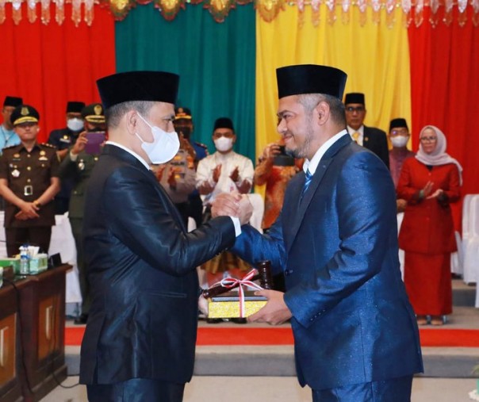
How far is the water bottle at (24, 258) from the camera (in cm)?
427.0
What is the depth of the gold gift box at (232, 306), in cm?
215.6
